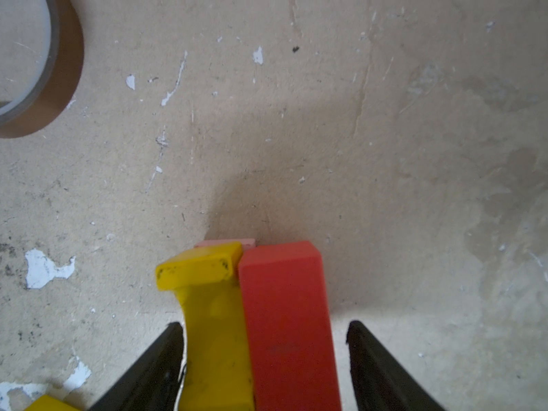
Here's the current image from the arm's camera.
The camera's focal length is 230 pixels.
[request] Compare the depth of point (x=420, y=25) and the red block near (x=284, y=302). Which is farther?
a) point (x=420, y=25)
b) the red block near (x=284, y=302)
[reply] a) point (x=420, y=25)
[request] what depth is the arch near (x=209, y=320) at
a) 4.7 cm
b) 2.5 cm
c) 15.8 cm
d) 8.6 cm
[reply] d) 8.6 cm
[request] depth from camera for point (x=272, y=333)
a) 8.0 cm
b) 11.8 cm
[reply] a) 8.0 cm
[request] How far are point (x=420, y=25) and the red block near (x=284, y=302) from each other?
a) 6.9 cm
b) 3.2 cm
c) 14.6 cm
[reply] c) 14.6 cm
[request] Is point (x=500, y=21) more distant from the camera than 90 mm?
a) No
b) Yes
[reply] b) Yes
